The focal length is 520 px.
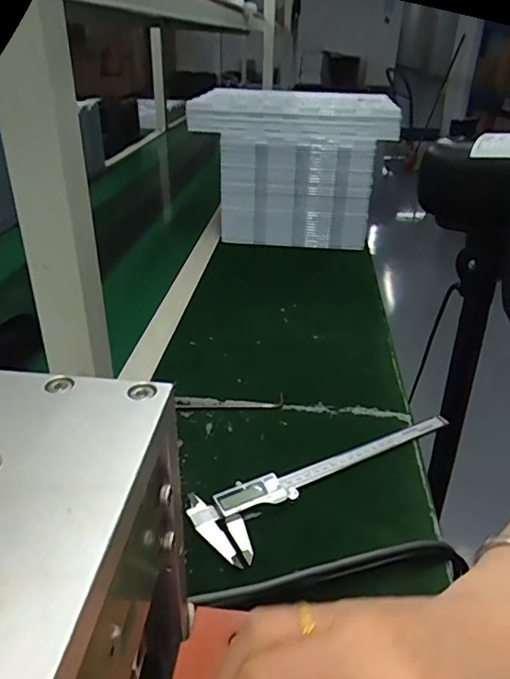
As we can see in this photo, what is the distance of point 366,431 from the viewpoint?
55.4cm

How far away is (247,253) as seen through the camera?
0.97m

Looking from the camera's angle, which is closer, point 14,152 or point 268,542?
point 14,152

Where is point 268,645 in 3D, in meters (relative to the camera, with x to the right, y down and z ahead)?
(0.005, 0.105, 0.179)

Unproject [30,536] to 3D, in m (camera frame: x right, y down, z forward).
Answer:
(-0.056, 0.049, 0.130)

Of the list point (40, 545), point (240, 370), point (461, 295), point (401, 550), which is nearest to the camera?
point (40, 545)

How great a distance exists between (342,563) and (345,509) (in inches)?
2.39

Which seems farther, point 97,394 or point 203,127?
point 203,127

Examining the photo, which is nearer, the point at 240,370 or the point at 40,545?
the point at 40,545

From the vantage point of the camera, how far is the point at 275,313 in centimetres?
78.1

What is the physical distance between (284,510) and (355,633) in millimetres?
257

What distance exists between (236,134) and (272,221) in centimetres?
16.5

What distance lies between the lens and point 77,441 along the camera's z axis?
0.529 ft

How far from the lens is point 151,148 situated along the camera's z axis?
2.23 metres

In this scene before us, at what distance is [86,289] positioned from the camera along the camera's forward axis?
0.41m

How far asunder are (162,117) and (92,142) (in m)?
0.75

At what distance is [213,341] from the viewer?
0.70m

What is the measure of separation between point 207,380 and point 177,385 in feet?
0.12

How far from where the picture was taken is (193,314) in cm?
76.0

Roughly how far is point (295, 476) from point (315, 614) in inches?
11.17

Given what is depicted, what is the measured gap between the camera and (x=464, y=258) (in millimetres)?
674

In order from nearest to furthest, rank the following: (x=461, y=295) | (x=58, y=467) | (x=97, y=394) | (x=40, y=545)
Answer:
(x=40, y=545)
(x=58, y=467)
(x=97, y=394)
(x=461, y=295)

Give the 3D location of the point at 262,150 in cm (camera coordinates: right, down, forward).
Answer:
(1.4, -33.5, 92.6)
